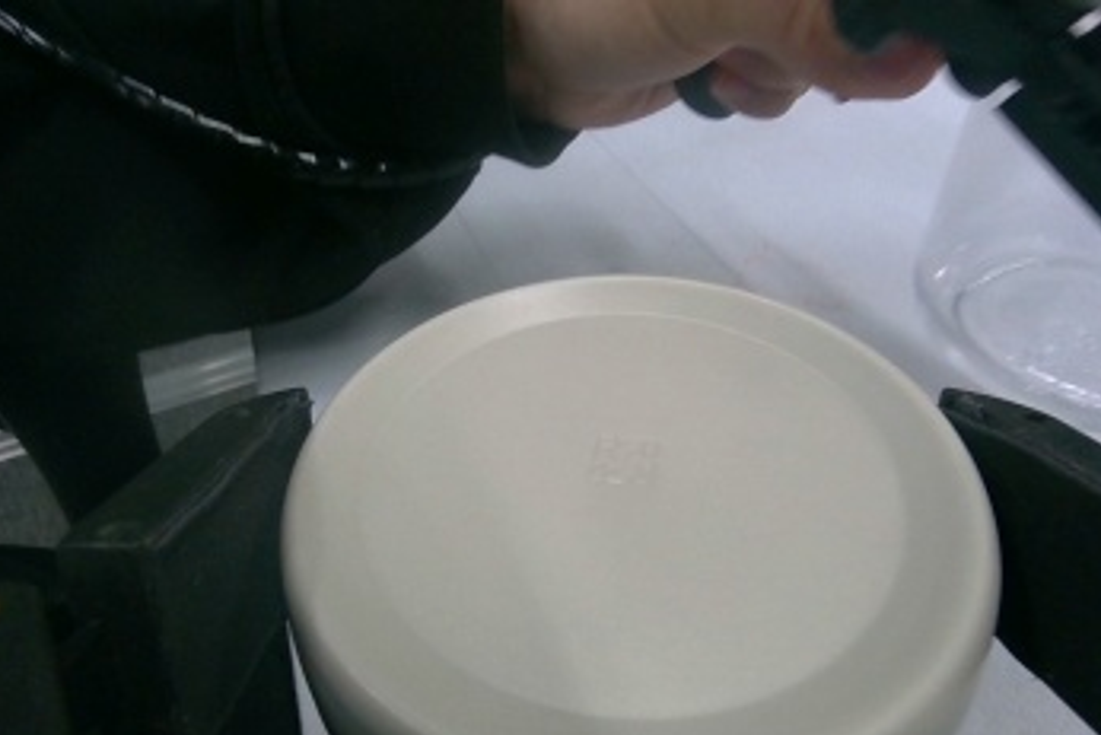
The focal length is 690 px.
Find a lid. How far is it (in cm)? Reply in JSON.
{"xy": [644, 542], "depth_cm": 7.2}
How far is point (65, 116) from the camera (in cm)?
21.4
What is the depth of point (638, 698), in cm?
6.0
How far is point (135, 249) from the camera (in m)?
0.245
